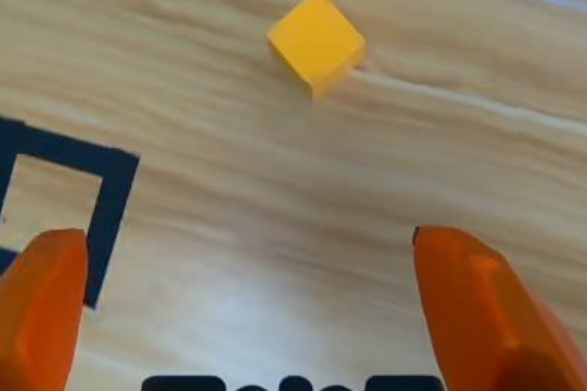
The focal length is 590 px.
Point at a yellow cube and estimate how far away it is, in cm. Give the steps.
Position in the image: (316, 43)
Endpoints: (290, 67), (344, 19)
Apparent span = √((344 - 290)² + (67 - 19)²) = 72 px
True span ≈ 4.0 cm
Distance = focal length × true span / apparent span = 590 × 4.0 / 72 = 32.8 cm
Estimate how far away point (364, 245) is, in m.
0.357
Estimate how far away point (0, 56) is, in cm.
39.5
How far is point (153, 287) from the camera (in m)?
0.377
